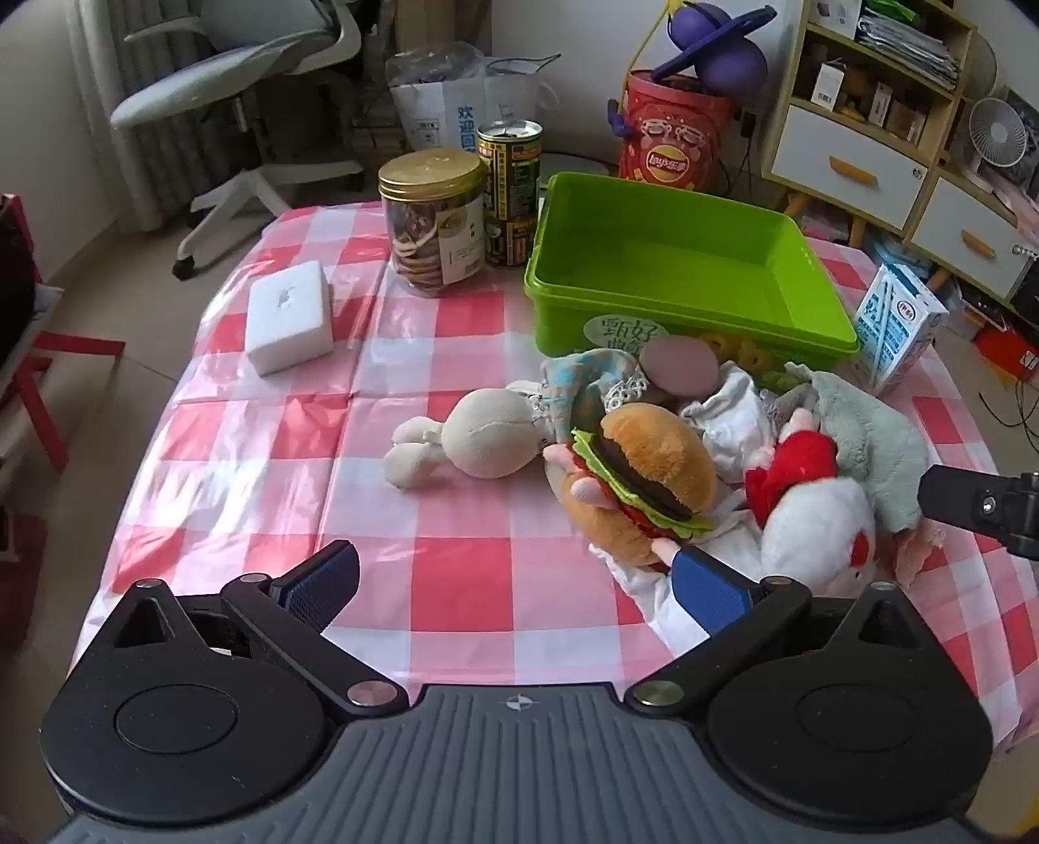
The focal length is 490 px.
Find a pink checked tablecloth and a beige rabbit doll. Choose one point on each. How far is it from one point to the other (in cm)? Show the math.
Pink checked tablecloth: pixel (403, 506), depth ≈ 28.7 cm
Beige rabbit doll: pixel (480, 435), depth ≈ 27.6 cm
Difference in the image plane ≈ 6.4 cm
Depth difference = 28.7 - 27.6 = 1.1 cm
Total distance = √(difference in the image plane² + depth difference²) = √(6.4² + 1.1²) = 6.5 cm
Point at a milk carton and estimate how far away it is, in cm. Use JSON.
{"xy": [900, 324], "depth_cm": 29.9}
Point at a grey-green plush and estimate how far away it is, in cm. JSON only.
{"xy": [871, 435], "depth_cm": 24.0}
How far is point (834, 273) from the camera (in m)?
0.465
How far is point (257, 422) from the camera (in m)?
0.324
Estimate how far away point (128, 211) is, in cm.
103.5
